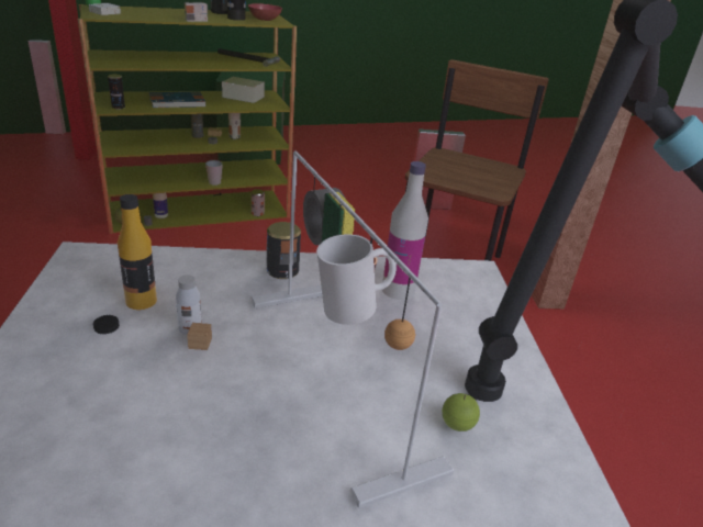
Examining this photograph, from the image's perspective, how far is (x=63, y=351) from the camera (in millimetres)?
1038

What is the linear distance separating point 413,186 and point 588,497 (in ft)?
2.06

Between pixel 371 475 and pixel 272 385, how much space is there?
0.799 ft

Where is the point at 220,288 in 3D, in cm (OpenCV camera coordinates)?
(-28.0, 5.3, 124.5)

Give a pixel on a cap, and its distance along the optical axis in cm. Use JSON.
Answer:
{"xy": [105, 324], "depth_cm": 109.3}

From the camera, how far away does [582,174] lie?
80.9 centimetres

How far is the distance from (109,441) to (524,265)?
687mm

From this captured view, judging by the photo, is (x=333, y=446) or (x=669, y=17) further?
(x=333, y=446)

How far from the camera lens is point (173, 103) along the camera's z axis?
8.286 feet

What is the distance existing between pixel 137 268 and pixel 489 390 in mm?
687

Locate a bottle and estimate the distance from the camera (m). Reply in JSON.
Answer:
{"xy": [135, 257], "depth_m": 1.095}

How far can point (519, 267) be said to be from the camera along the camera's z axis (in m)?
0.91

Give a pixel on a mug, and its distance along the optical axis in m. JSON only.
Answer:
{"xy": [349, 280], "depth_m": 0.806}

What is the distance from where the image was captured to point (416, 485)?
2.792ft

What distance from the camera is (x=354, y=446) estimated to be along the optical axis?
2.991ft

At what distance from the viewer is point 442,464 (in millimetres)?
880

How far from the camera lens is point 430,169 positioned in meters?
2.42

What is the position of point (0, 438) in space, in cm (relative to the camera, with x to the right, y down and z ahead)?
(-52.0, 26.0, 86.9)

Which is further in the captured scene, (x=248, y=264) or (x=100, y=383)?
(x=248, y=264)

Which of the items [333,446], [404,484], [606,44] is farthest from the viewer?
[606,44]
